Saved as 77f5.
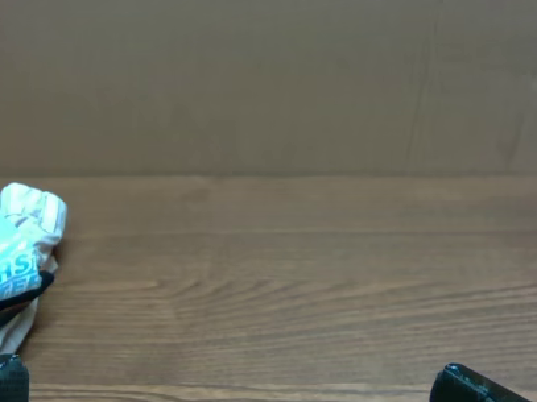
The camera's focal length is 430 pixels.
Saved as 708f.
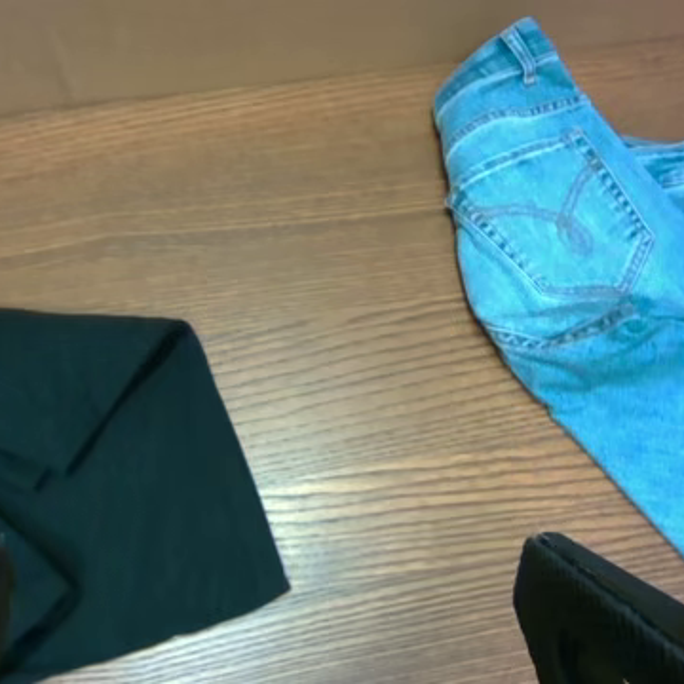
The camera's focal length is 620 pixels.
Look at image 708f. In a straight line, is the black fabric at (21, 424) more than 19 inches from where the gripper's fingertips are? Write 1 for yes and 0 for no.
0

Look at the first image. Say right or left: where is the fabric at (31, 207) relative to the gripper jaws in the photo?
left

